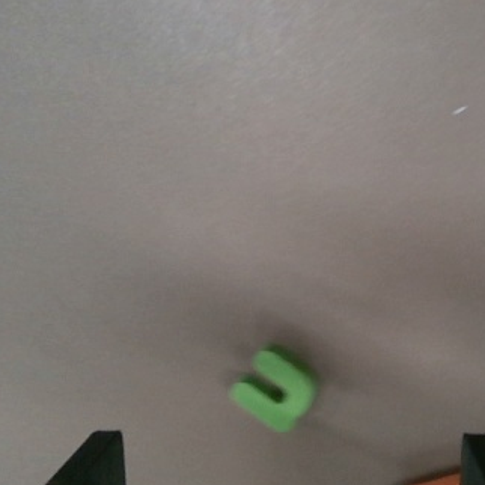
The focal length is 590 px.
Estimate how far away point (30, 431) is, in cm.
22.5
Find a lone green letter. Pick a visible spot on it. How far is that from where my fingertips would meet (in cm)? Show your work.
Where the fingertips would meet: pixel (292, 466), depth ≈ 16.4 cm
Lone green letter: pixel (276, 389), depth ≈ 20.6 cm
Ahead = object depth − fingertip depth = 20.6 − 16.4 = 4.2 cm
Right of the fingertips ≈ -0.8 cm
Down from the fingertips ≈ -1.2 cm
Straight-line distance = √(ahead² + right² + down²) = √(4.2² + (-0.8)² + (-1.2)²) = 4.4 cm
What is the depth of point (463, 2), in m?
0.177
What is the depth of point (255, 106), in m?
0.191
